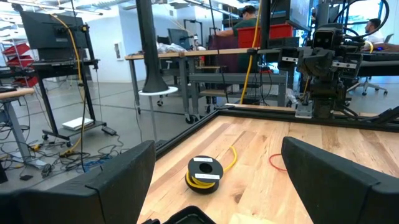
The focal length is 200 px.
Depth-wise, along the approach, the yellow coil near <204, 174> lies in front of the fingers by 21 cm.
